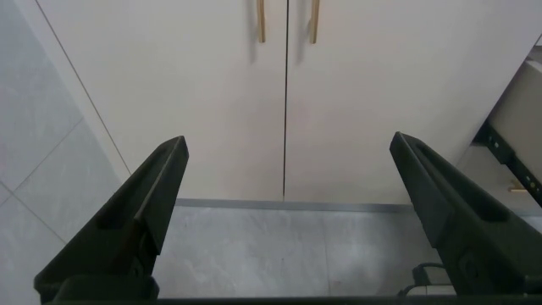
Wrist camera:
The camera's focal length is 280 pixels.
### Compute the depth of the spot at (329, 246) in camera coordinates.
approx. 85 cm

### Distance from camera to the spot at (233, 148): does it exceed 30 cm?
yep

### Please determine how far apart the spot at (537, 43) and the spot at (271, 141) are.
approx. 50 cm

### How far back from the lens is the spot at (271, 141)?
approx. 64 cm

